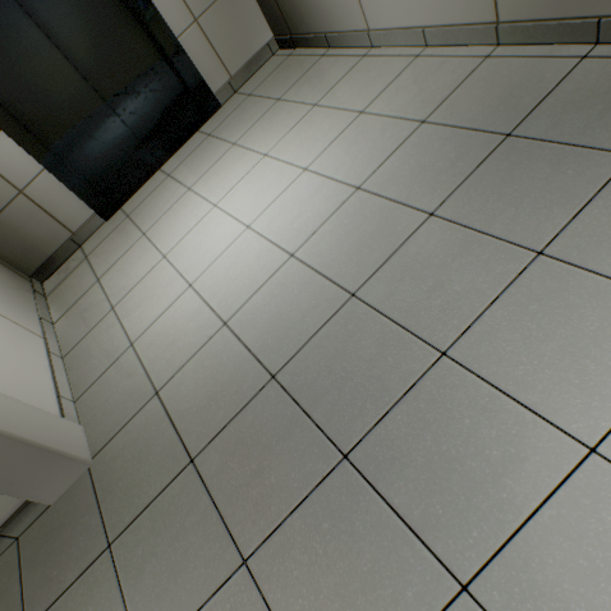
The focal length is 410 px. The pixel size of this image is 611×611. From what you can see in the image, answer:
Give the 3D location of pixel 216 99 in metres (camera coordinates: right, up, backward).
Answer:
(-0.82, 1.85, -3.82)

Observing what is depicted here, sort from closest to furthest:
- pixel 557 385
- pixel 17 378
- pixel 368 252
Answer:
1. pixel 557 385
2. pixel 368 252
3. pixel 17 378

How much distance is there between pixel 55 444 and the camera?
1.86m

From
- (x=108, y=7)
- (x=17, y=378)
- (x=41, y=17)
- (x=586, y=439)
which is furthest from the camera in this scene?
(x=108, y=7)

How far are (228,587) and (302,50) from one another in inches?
155

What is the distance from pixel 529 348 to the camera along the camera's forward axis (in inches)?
52.7

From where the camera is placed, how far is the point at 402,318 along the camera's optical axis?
1627 millimetres

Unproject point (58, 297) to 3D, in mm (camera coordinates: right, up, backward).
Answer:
(-2052, 60, -3301)

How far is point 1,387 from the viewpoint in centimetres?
195

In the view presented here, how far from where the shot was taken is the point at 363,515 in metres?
1.26

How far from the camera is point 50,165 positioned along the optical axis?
10.8 ft

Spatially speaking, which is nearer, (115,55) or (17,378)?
(17,378)

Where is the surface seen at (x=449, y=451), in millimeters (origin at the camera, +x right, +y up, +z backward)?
(444, -459, -1263)

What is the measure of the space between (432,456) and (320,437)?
1.33 ft

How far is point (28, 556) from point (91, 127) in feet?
10.5

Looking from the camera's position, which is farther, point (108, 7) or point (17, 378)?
point (108, 7)

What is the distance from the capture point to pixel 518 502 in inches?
43.6

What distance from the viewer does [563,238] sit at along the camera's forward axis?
151cm

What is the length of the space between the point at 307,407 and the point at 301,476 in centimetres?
27

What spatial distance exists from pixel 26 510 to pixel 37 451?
1.24 feet

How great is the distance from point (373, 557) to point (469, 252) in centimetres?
116

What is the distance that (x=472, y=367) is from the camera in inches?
54.6

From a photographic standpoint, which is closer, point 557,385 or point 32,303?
point 557,385
